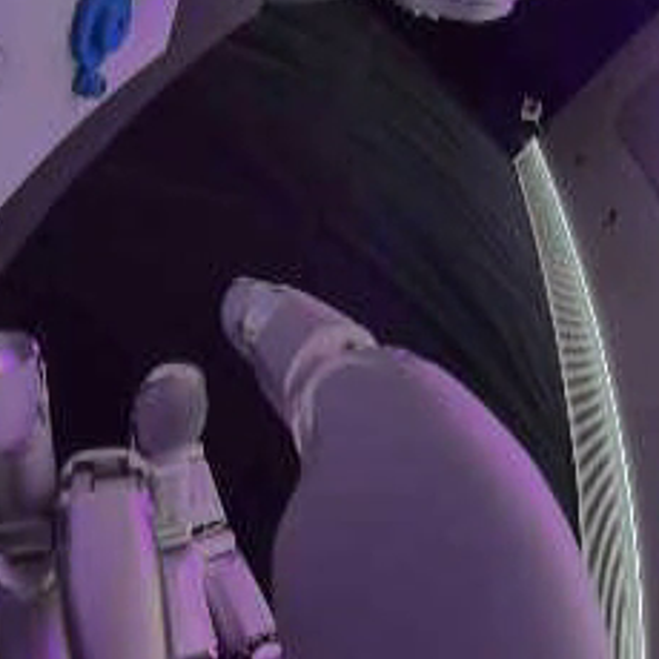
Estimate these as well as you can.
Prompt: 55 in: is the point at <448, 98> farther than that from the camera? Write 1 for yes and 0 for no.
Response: 1

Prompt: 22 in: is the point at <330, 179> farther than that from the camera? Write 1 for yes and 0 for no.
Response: 1

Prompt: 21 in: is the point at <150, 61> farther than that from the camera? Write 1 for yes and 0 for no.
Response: 0

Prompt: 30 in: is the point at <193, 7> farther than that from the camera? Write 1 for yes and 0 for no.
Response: 0

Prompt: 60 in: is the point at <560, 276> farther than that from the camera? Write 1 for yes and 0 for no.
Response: 1

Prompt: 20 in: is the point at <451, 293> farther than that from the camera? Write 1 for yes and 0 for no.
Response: 1

